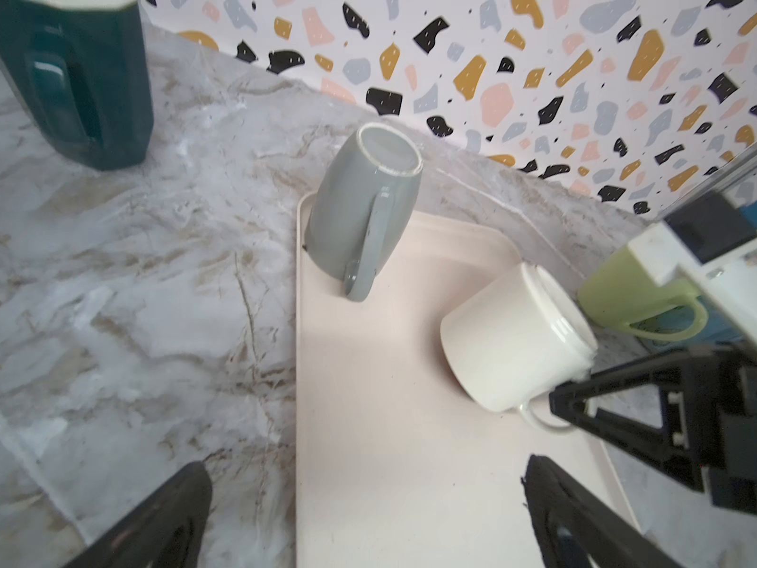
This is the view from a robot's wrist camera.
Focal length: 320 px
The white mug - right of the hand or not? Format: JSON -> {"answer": true}
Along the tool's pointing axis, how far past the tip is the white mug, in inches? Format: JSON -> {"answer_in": 4.5}
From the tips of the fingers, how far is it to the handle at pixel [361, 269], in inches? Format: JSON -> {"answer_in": 5.9}
